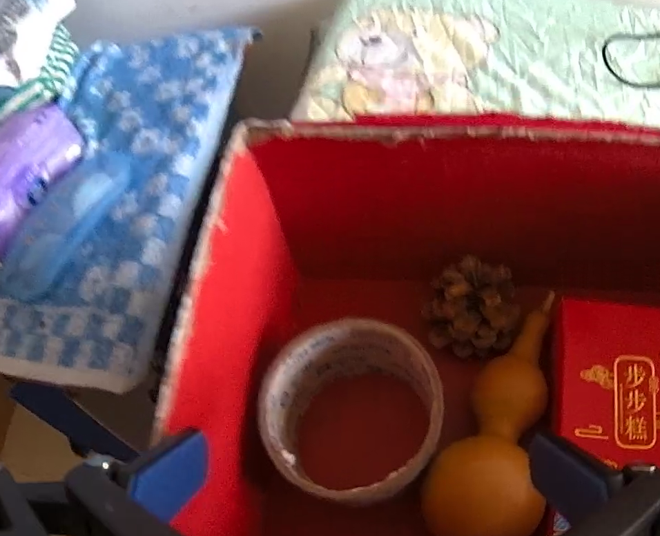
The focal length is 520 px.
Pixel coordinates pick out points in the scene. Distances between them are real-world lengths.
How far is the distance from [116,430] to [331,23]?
74.7cm

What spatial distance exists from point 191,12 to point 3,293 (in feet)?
1.452

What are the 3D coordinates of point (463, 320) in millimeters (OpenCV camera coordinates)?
(70, 27, 263)

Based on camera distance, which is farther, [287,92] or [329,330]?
[287,92]

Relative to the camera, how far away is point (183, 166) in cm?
43.6

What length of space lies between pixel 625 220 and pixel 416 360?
0.428ft

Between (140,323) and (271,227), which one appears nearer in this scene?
(271,227)

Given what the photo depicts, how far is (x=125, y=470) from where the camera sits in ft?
0.325

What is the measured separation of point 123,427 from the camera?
2.794ft

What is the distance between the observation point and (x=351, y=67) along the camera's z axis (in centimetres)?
45.5

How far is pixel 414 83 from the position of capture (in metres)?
0.428

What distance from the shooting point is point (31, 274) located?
37.7cm

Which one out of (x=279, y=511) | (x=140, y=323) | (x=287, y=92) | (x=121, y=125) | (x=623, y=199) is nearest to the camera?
(x=623, y=199)

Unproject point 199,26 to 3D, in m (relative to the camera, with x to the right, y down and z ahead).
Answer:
(-0.184, -0.335, 0.643)

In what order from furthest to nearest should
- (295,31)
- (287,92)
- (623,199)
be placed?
1. (287,92)
2. (295,31)
3. (623,199)

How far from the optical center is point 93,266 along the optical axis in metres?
0.395

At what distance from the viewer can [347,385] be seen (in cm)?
28.9

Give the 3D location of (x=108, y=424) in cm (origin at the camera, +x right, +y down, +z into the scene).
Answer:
(-39.8, 26.7, 82.3)

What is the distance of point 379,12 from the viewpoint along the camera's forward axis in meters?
0.505

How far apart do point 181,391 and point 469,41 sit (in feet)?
1.415

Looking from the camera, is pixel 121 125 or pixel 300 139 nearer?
pixel 300 139

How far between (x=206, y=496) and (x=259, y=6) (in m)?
0.605

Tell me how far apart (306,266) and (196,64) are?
0.329 meters
